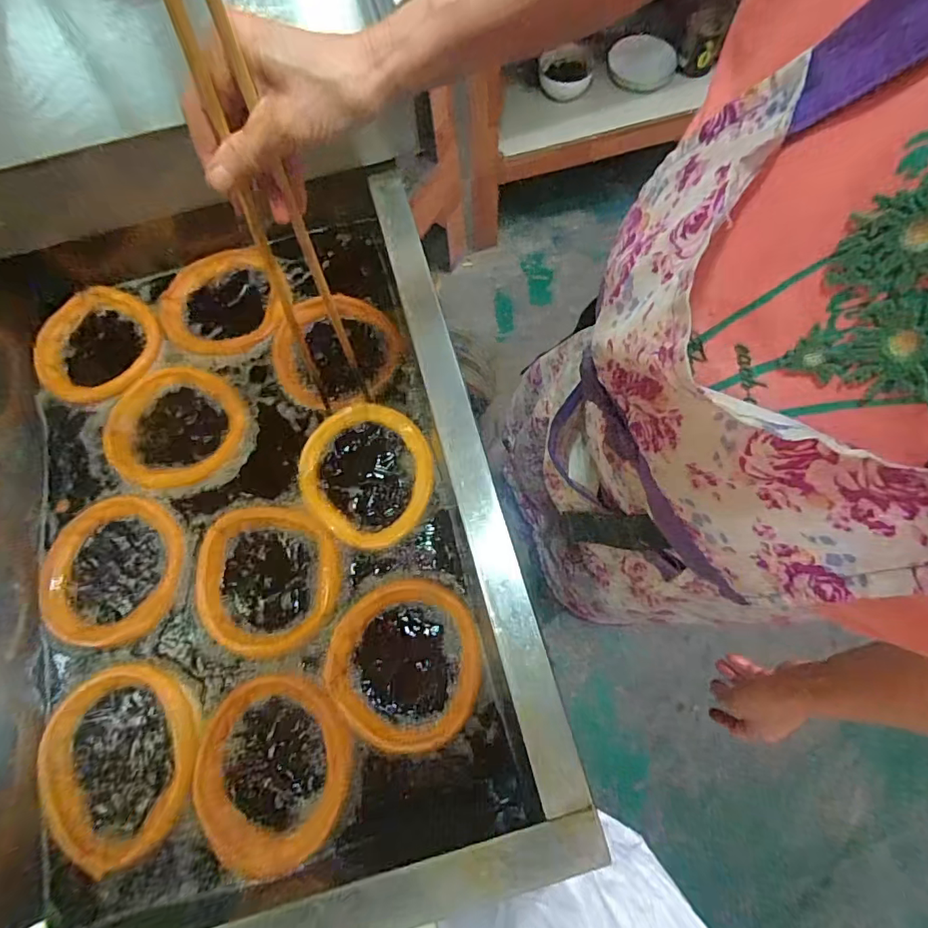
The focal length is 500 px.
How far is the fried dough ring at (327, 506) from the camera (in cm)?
59.0
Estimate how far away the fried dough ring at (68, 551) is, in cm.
57.3
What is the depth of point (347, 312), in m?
0.63
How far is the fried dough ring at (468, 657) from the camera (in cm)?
52.6
